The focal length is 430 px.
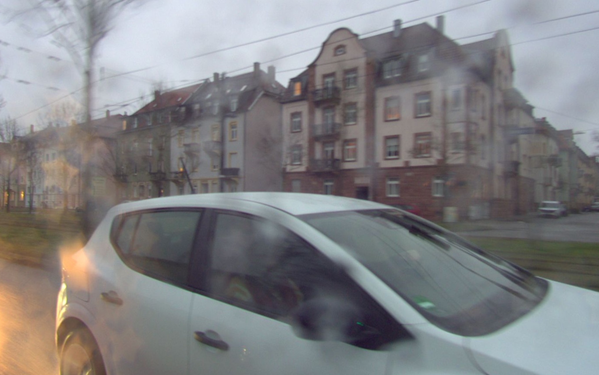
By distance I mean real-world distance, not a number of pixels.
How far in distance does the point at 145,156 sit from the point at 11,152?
2210cm

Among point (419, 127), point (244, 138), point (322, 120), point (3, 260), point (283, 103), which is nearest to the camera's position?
point (3, 260)

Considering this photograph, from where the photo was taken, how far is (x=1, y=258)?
10286 mm

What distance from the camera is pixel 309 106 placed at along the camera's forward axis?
45017 millimetres

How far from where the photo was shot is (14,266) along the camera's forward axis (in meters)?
8.98

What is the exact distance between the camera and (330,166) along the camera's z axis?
140ft

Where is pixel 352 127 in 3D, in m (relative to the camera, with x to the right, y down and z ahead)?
(4.99, -5.54, 42.13)

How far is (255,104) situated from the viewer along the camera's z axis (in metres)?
51.4

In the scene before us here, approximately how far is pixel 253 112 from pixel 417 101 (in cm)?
2015

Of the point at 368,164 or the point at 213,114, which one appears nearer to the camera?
the point at 368,164

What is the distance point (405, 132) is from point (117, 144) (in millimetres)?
47635

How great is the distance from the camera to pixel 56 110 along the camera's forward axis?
32.9 metres

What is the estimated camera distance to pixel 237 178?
50921mm

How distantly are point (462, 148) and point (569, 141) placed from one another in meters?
17.9

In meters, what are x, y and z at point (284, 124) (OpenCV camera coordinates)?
(-1.73, -6.70, 47.44)

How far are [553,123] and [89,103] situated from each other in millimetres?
12492

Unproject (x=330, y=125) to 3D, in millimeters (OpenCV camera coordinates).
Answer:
(3056, -5977, 43808)

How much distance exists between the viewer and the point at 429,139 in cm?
3820

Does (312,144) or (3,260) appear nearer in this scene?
(3,260)

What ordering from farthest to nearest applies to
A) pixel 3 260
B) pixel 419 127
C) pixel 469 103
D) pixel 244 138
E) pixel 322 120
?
pixel 244 138, pixel 322 120, pixel 419 127, pixel 469 103, pixel 3 260

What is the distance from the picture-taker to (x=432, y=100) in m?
38.0

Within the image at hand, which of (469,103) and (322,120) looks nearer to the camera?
(469,103)

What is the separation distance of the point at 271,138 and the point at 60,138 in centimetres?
2619
